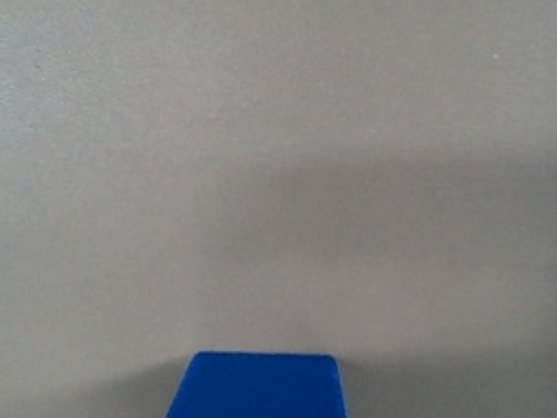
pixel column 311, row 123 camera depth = 22.3 cm
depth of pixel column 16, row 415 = 23.4 cm
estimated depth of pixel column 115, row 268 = 22.9 cm
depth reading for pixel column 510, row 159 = 22.3 cm
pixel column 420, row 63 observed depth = 22.1 cm
